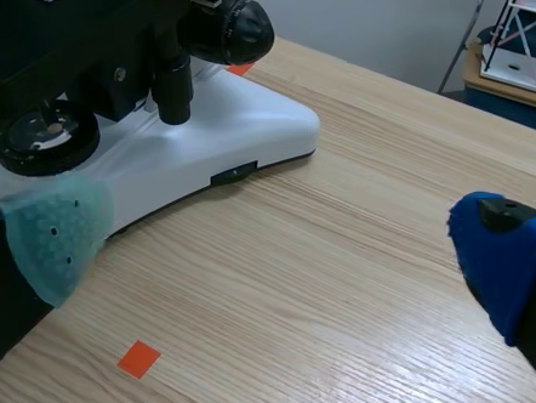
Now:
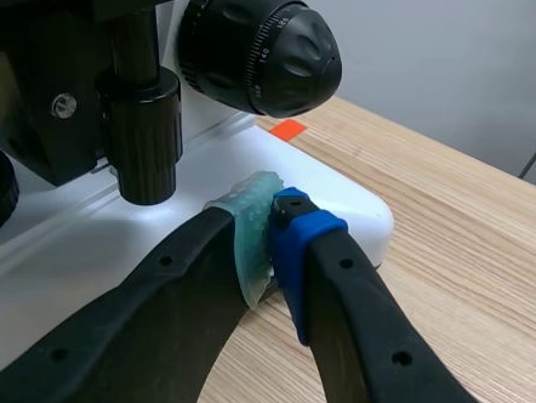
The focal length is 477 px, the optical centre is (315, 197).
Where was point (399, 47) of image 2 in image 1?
out of view
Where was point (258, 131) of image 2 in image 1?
[225, 72]
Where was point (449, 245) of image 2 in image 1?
[360, 135]
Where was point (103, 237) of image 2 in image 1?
[151, 147]
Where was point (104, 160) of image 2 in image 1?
[140, 103]
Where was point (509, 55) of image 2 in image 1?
out of view
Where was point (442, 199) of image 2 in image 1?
[355, 105]
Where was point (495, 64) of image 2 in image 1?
out of view
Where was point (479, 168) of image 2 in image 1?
[382, 79]
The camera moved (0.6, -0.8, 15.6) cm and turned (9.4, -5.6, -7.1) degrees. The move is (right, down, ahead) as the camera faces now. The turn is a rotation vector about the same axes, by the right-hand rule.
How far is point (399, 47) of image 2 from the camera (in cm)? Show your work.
In image 1: out of view, so can't triangulate
Depth ≈ 118.6 cm
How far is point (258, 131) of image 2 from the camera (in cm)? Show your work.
In image 1: (225, 72)
Lens distortion: small
Without the rotation = (225, 72) rotated by (-9.4, 5.6, 7.1) degrees = (285, 147)
Shift in x = 285 − 258 = 27 px
Pixels from centre = 285 − 315 = -30 px
Depth = (focal length × move right − pixels from centre × move ahead) ÷ shift = (477 × 0.6 − (-30) × 15.6) ÷ 27 = (286.2 − (-468)) ÷ 27 = 754.2 ÷ 27 = 27.9 cm
